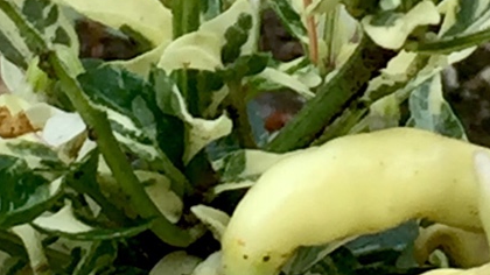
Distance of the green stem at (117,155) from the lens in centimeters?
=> ~30.6 cm
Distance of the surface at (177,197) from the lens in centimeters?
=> ~32.7 cm
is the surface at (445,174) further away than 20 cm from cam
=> yes
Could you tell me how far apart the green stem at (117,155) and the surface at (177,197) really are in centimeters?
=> ~2.4 cm
